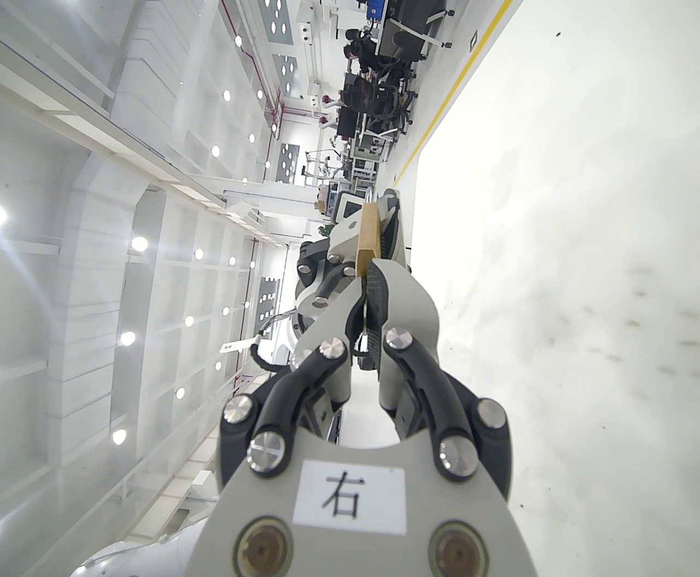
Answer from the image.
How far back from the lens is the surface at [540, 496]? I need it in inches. 7.5 inches.
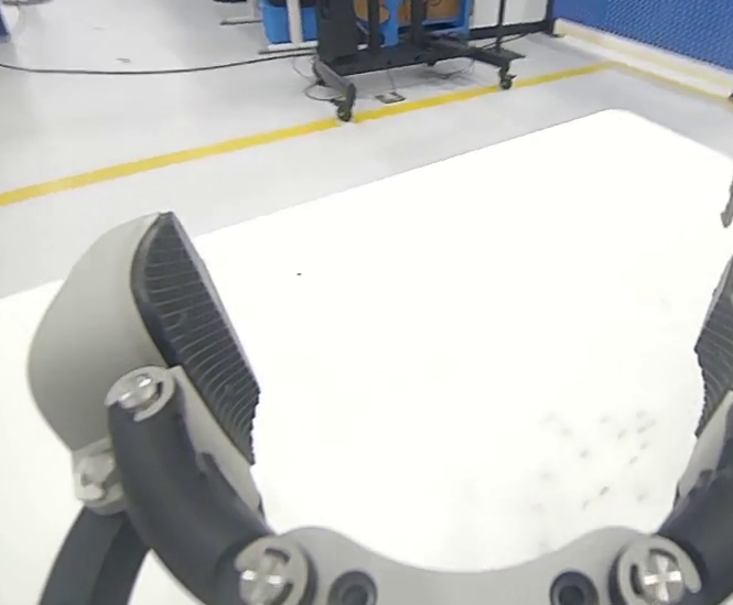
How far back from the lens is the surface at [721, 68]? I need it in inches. 103.8 inches.
